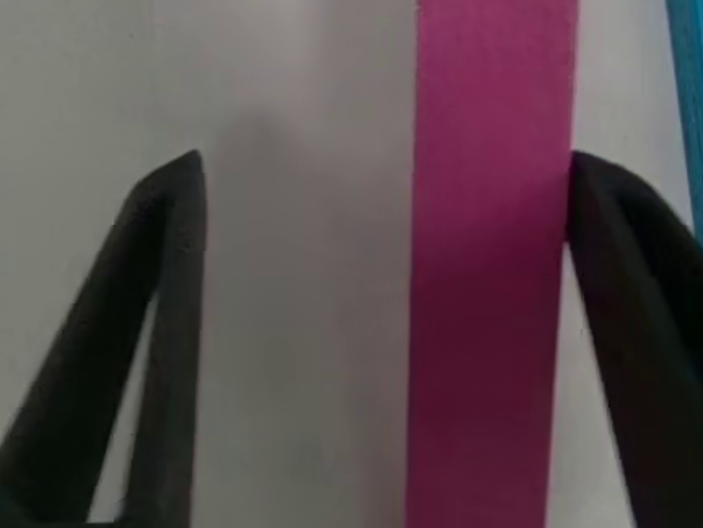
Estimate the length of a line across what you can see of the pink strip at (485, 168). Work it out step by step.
Physical size ≈ 1.7 cm
Edge pixels: (415, 167), (566, 171)
Apparent size = sqrt((566 - 415)^2 + (171 - 167)^2) = 151 px
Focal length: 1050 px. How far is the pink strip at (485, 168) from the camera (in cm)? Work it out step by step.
Distance from the camera = focal length * physical size / apparent size = 1050 * 1.7 / 151 = 11.8 cm
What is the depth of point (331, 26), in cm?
14.6
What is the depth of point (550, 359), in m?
0.121
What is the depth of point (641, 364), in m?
0.094
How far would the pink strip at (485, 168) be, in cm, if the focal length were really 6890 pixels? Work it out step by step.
Distance from the camera = focal length * physical size / apparent size = 6890 * 1.7 / 151 = 77.6 cm
